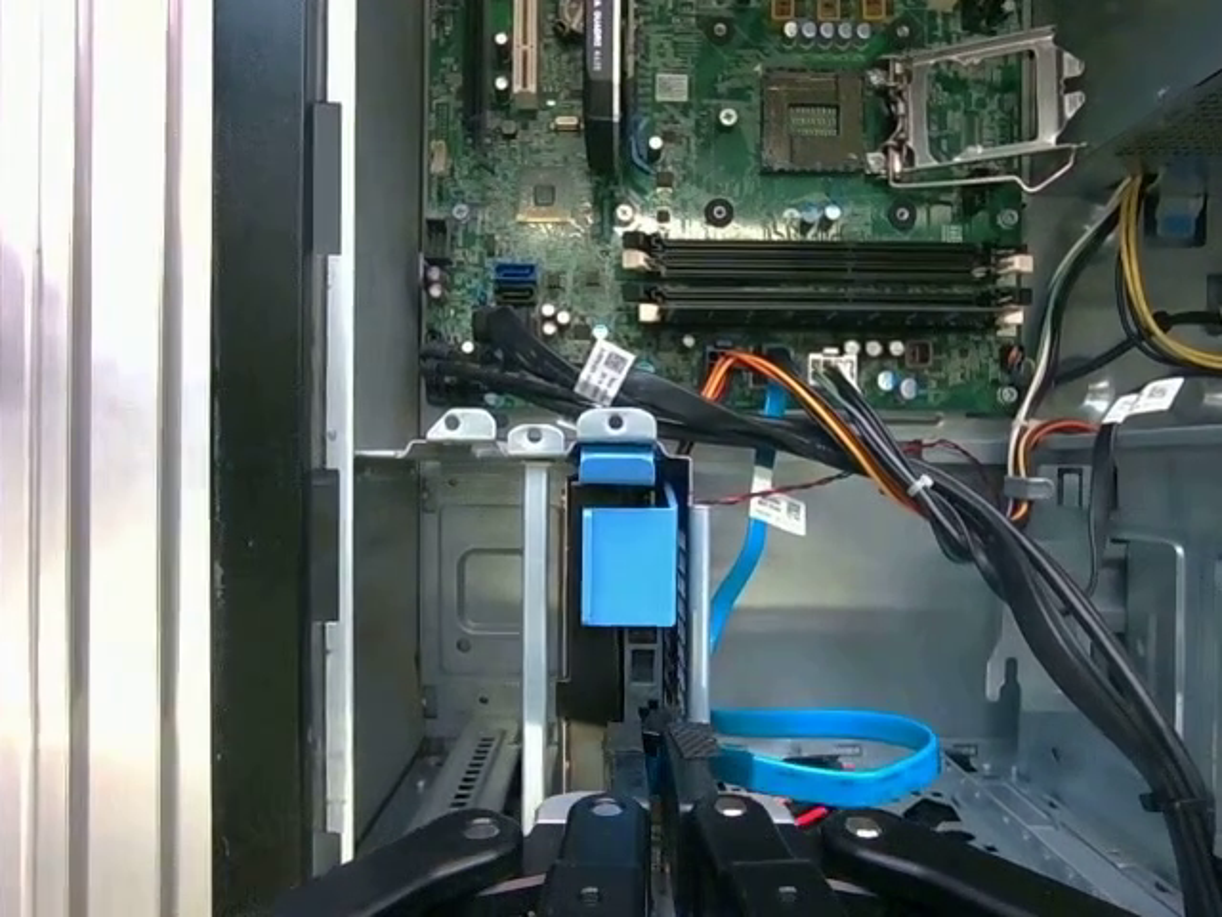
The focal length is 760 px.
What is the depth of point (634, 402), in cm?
24.3
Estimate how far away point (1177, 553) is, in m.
0.223
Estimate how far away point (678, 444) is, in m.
0.259
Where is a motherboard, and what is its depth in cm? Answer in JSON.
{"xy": [655, 180], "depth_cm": 30.9}
